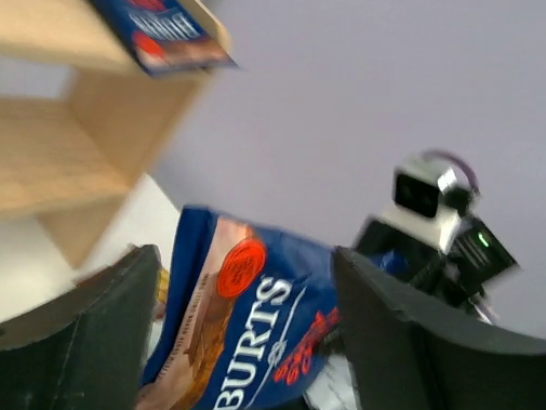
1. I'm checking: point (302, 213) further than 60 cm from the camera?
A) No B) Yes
B
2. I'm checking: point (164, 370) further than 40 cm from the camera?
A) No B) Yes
A
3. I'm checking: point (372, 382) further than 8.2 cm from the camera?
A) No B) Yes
B
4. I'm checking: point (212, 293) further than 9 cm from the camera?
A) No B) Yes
B
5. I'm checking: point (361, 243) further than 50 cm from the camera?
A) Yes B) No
B
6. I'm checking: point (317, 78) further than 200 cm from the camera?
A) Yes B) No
B
